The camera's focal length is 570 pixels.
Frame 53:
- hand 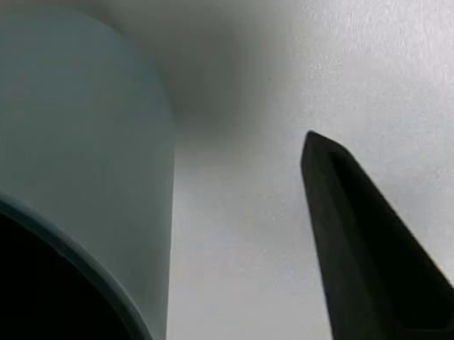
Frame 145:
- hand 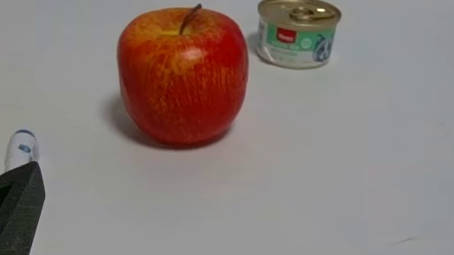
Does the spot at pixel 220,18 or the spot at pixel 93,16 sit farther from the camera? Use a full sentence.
Comparing the spot at pixel 93,16 and the spot at pixel 220,18, the more distant object is the spot at pixel 93,16.
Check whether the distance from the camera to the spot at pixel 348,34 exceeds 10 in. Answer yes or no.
yes
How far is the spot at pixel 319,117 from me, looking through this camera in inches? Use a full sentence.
Along the camera's viewing axis, the spot at pixel 319,117 is 15.5 in out.
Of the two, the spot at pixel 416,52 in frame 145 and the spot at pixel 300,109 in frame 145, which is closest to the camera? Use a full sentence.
Of the spot at pixel 416,52 in frame 145 and the spot at pixel 300,109 in frame 145, the lower depth value goes to the spot at pixel 300,109 in frame 145.
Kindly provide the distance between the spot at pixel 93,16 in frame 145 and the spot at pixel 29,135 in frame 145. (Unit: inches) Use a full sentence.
In the real scene, the spot at pixel 93,16 in frame 145 and the spot at pixel 29,135 in frame 145 are separated by 8.9 in, point to point.
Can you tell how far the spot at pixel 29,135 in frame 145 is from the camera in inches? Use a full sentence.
Looking through the camera, the spot at pixel 29,135 in frame 145 is about 12.7 in away.
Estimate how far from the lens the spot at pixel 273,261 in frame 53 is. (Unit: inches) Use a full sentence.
In camera coordinates, the spot at pixel 273,261 in frame 53 has a depth of 7.6 in.
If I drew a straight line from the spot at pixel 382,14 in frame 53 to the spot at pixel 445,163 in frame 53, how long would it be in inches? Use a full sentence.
Measured in 3D, the distance from the spot at pixel 382,14 in frame 53 to the spot at pixel 445,163 in frame 53 is 2.0 in.
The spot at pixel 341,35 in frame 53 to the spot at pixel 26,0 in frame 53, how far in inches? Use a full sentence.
The spot at pixel 341,35 in frame 53 and the spot at pixel 26,0 in frame 53 sit about 3.5 in from each other.
